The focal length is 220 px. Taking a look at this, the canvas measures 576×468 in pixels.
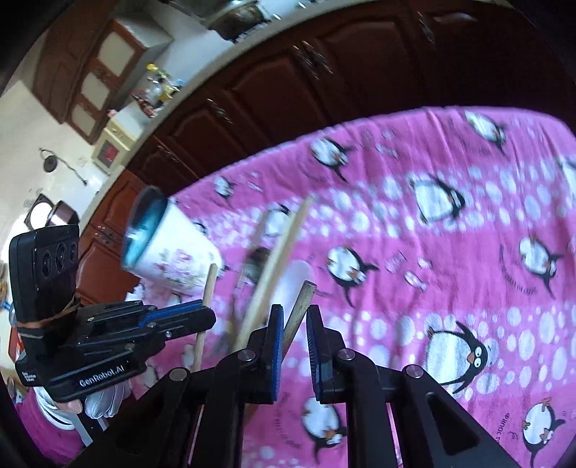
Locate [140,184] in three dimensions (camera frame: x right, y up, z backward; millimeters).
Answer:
(-936, 451, -1110)

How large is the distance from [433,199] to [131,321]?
295 mm

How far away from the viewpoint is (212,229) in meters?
0.371

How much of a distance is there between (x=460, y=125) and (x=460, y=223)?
0.108m

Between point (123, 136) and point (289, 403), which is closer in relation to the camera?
point (289, 403)

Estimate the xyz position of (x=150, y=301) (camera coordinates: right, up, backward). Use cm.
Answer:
(-28.6, -9.2, -38.5)

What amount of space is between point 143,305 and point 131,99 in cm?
189.0

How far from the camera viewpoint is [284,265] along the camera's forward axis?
9.40 inches

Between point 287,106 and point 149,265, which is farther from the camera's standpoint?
point 287,106

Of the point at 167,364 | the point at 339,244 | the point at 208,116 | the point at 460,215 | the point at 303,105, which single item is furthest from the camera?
the point at 208,116

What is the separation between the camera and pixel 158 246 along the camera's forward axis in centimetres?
23.3

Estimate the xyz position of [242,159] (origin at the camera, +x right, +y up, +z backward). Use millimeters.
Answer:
(-224, 457, -963)

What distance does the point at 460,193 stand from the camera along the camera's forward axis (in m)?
0.161

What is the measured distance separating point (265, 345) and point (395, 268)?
0.461 ft

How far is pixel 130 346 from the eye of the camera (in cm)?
9.7

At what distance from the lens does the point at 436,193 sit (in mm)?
176

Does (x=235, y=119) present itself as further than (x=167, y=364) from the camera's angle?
Yes

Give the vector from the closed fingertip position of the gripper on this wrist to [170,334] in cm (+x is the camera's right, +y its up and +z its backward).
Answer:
(-8.4, -1.8, -0.2)

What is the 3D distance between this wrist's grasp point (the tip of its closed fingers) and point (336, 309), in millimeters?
73

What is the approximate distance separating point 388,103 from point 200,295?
0.838 metres

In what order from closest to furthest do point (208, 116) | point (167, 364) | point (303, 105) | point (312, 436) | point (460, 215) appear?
1. point (312, 436)
2. point (460, 215)
3. point (167, 364)
4. point (303, 105)
5. point (208, 116)

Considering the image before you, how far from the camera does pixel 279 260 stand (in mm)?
243

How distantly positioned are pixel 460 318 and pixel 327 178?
0.204m

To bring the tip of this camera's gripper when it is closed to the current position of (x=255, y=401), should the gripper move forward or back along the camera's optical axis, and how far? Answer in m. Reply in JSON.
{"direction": "back", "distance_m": 0.065}

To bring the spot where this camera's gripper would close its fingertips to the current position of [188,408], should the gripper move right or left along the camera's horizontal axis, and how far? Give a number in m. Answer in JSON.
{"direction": "left", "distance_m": 0.035}

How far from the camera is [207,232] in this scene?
378mm

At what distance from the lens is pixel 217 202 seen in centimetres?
36.5
